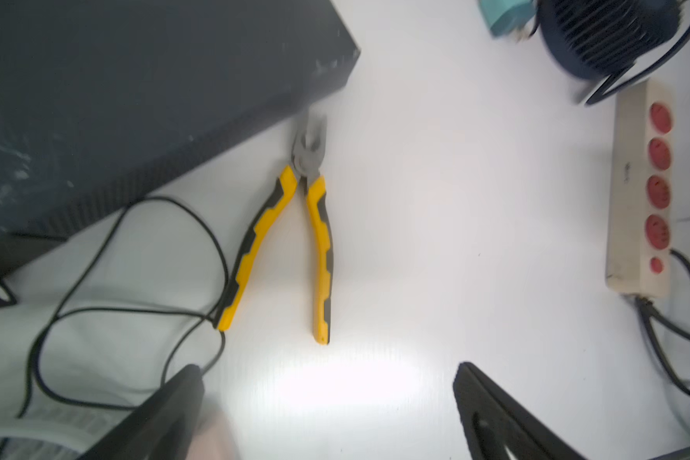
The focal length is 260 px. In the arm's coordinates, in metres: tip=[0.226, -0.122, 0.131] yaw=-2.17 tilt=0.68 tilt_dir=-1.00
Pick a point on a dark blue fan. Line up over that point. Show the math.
Dark blue fan: pixel (601, 34)
Spot straight below the gripper: (283, 316)
Error right in the image ≈ 0.333 m
Error up in the image ≈ 0.268 m
Image right, in the arm's axes = (cos(yaw), sin(yaw)) = (cos(-2.17), sin(-2.17)) = (-0.564, -0.826)
Image up, in the arm's axes = (-sin(yaw), cos(yaw)) = (0.826, -0.564)
Move = error right · image right + error up · image up = 0.333 · (-0.564, -0.826) + 0.268 · (0.826, -0.564) = (0.034, -0.426) m
New position = tip + move = (0.226, -0.122) + (0.034, -0.426) = (0.260, -0.548) m
Distance to move = √(0.034² + (-0.426)²) = 0.427 m
Lined up to begin with (within 0.02 m)? 0.427 ≥ 0.02, so no
